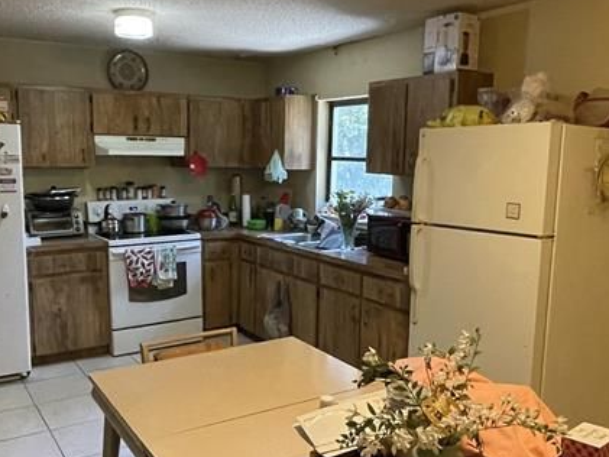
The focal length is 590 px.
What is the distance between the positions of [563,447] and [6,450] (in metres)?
2.75

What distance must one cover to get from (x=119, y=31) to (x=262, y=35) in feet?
3.59

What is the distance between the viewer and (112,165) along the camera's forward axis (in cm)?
486

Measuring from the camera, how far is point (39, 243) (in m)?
4.15

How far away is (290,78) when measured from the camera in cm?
528

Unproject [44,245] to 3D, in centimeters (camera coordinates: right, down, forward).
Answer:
(-190, 12, 413)

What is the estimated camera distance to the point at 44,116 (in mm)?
4326

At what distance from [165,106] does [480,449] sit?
4052 mm

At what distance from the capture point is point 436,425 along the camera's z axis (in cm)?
129

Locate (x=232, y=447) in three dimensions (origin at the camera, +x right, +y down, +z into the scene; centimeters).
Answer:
(-21, 61, 161)

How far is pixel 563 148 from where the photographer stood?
2570 millimetres

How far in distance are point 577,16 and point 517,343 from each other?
1.72m

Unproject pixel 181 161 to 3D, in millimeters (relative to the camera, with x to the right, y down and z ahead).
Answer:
(-1116, -594, 5168)

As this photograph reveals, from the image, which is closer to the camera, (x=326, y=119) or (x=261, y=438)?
(x=261, y=438)

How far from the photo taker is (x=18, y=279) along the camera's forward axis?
378cm

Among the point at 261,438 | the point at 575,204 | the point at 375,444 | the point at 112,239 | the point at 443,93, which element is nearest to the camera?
the point at 375,444

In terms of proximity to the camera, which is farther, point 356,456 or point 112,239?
point 112,239

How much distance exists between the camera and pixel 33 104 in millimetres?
4277

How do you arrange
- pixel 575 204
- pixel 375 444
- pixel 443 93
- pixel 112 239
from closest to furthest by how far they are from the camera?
pixel 375 444
pixel 575 204
pixel 443 93
pixel 112 239

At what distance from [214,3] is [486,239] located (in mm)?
1965

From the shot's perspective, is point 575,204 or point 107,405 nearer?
point 107,405

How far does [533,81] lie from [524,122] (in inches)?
11.3

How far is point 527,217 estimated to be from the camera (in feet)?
8.57
